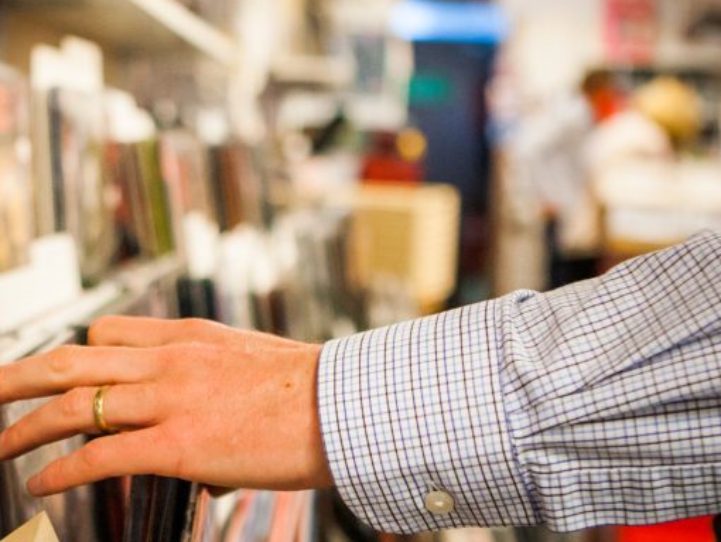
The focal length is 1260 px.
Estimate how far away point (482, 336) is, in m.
0.624
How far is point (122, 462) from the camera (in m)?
0.617
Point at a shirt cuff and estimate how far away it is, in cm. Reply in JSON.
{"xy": [423, 425], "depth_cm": 61.9}
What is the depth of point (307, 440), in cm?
62.9
